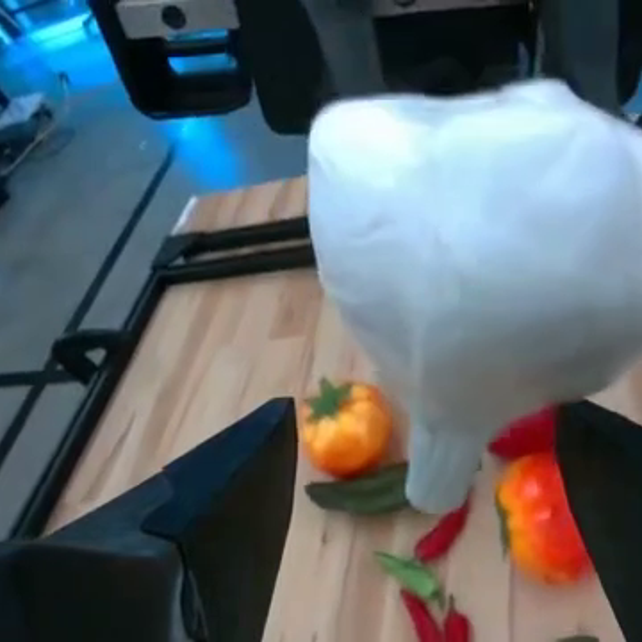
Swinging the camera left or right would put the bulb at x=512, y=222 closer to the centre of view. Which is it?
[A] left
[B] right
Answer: [B] right
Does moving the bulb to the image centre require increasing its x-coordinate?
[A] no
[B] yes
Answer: [A] no
